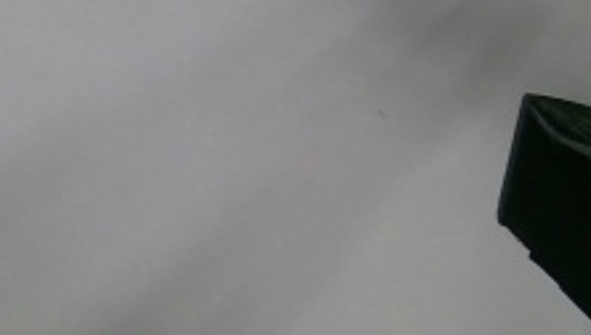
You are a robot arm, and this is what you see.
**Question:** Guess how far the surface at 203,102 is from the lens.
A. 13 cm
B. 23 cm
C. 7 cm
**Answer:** B.

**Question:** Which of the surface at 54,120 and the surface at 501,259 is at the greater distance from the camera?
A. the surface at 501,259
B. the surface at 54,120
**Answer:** A.

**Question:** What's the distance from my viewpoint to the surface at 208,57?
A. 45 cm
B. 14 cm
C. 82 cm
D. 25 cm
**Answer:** D.

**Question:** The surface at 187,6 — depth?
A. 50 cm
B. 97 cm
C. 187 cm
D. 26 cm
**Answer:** D.

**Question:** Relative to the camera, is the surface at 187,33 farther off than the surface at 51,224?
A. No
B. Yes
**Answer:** B.

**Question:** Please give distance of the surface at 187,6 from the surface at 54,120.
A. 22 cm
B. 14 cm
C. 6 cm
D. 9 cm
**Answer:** D.

